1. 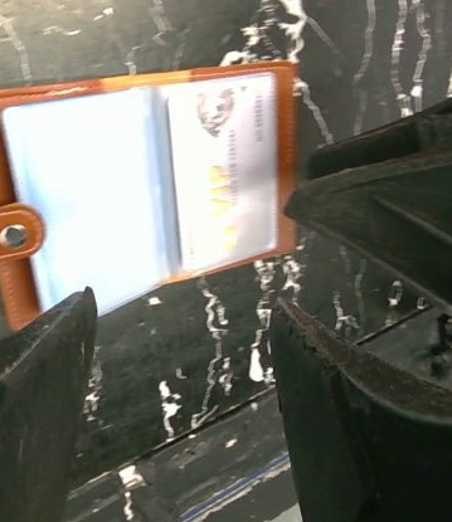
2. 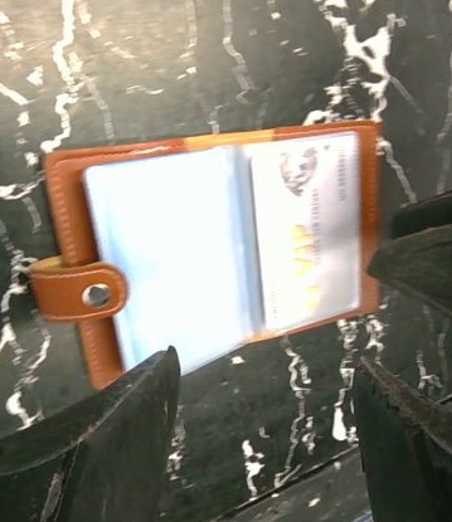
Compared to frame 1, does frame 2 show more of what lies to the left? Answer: yes
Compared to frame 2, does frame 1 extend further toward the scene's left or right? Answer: right
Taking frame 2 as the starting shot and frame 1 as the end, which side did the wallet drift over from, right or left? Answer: right
